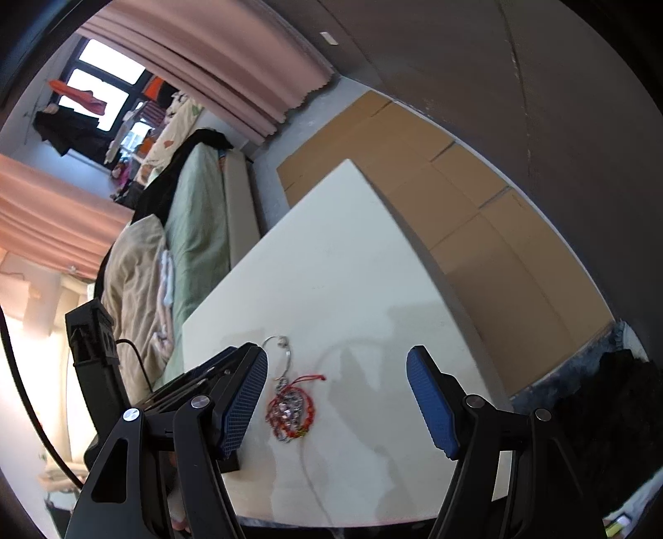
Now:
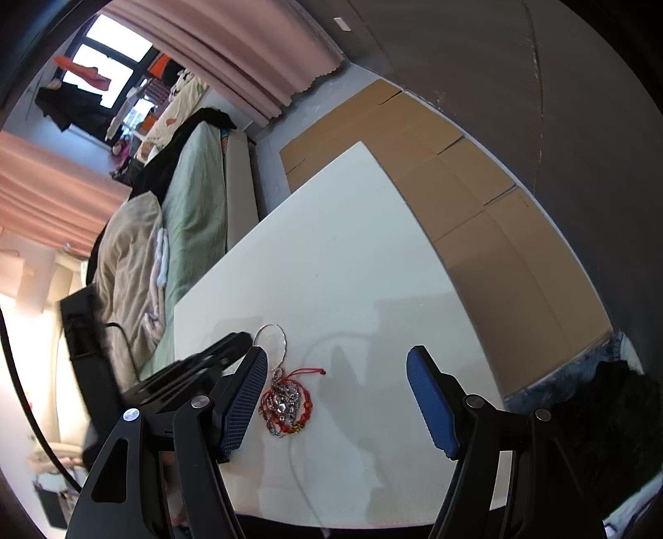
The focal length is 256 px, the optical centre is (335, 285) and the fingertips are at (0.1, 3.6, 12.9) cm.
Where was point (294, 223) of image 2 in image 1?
[291, 240]
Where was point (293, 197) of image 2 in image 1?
[290, 214]
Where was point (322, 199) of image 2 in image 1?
[316, 216]
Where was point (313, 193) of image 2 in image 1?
[310, 209]
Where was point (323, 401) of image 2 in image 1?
[330, 406]
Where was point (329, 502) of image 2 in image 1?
[339, 504]
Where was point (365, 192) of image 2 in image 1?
[355, 207]
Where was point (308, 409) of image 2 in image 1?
[311, 414]
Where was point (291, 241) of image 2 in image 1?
[290, 257]
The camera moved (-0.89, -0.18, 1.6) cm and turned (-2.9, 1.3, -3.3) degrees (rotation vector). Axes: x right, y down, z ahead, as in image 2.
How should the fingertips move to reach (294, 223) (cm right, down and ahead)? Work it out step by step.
Same point in image 1: (291, 240)
Lens distortion: small
Corrected for the turn = (291, 240) rotated by (2.9, -1.3, 3.3) degrees = (288, 224)
Shift in x = 288 - 294 = -6 px, too small to triangulate
Depth by eye ≈ 28.7 cm
Right of the camera ≈ -4.7 cm
Down from the camera ≈ -7.1 cm
From the fingertips = (right, down, depth) - fingertips = (-4.7, -7.1, 28.7) - (0.1, 3.6, 12.9) = (-4.8, -10.7, 15.8) cm
Between the fingers? no
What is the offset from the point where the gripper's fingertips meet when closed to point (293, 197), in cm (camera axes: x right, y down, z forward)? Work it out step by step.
Same point in image 1: (290, 214)
Lens distortion: small
Corrected for the turn = (290, 214) rotated by (2.9, -1.3, 3.3) degrees = (288, 197)
Shift in x = 288 - 293 = -5 px, too small to triangulate
Depth by eye ≈ 30.3 cm
Right of the camera ≈ -5.3 cm
Down from the camera ≈ -11.0 cm
From the fingertips = (right, down, depth) - fingertips = (-5.3, -11.0, 30.3) - (0.1, 3.6, 12.9) = (-5.4, -14.6, 17.4) cm
Between the fingers? no
